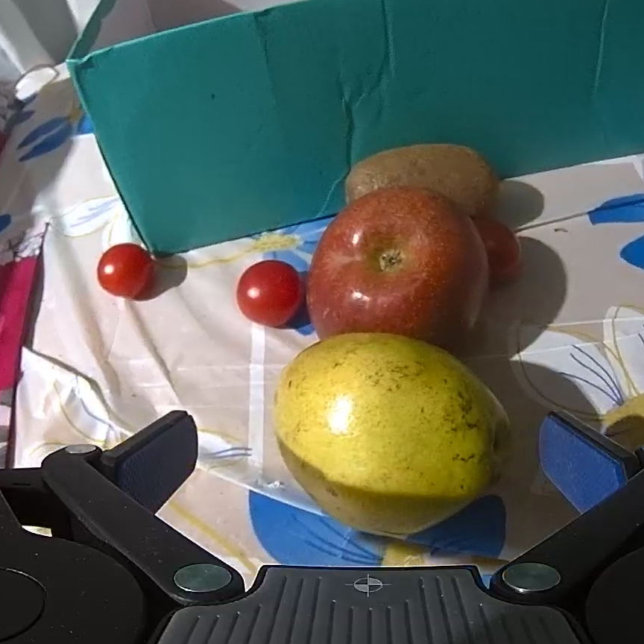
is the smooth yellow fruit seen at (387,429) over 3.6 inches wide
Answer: no
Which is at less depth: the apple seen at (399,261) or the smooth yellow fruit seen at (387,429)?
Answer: the smooth yellow fruit
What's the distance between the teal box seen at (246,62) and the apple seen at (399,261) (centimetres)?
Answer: 9.8 centimetres
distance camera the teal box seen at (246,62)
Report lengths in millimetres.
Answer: 200 millimetres
